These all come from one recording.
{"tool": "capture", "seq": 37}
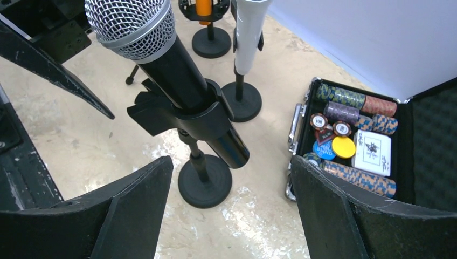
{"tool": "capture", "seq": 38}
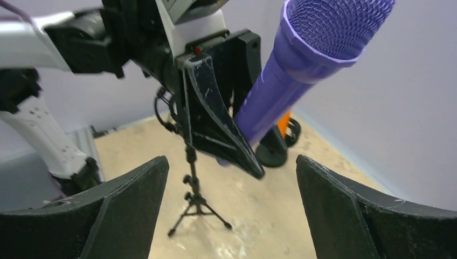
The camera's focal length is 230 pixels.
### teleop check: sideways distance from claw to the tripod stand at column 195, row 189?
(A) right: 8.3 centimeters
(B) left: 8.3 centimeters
(B)

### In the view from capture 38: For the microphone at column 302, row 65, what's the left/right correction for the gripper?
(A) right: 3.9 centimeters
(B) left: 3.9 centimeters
(A)

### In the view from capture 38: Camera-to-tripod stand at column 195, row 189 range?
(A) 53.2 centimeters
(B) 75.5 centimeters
(A)

